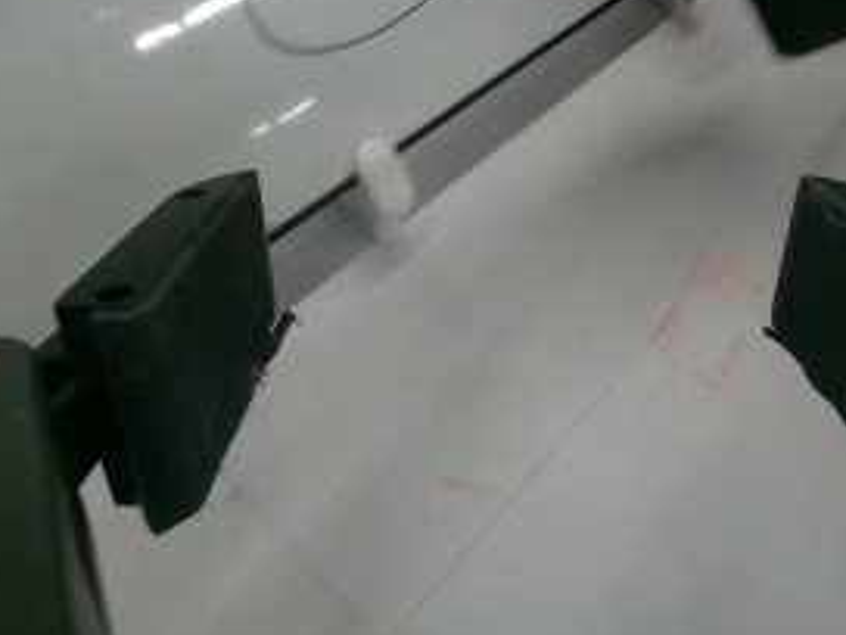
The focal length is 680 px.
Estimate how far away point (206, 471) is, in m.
0.08
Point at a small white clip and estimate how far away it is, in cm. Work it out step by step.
Pixel: (384, 185)
Opposite edges: (362, 196), (414, 185)
Apparent size = √((414 - 362)² + (196 - 185)²) = 53 px
Real size ≈ 1.5 cm
Distance = focal length × real size / apparent size = 680 × 1.5 / 53 = 19.2 cm
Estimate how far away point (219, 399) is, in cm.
8.5
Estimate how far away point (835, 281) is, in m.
0.09
